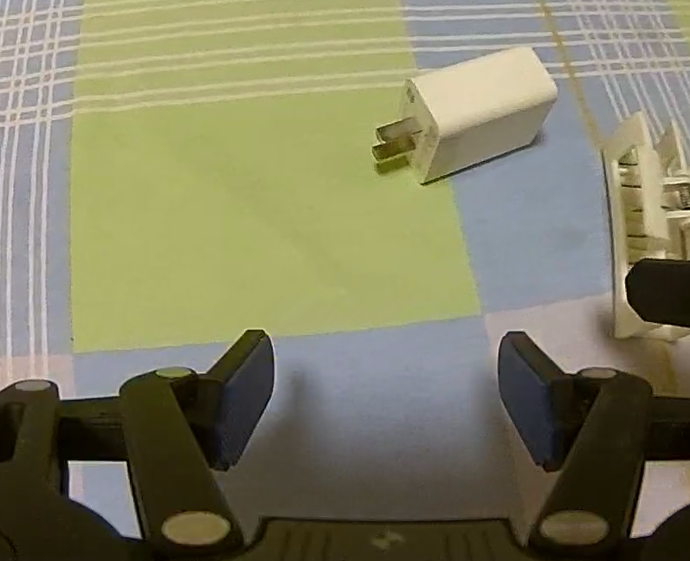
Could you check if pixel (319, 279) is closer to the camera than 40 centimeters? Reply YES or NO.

YES

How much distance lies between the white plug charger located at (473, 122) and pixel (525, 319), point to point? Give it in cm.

roughly 7.1 centimeters

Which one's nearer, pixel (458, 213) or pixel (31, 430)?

Pixel (31, 430) is in front.

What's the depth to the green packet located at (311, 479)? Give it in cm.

I can't answer that: there isn't a green packet in the photo.

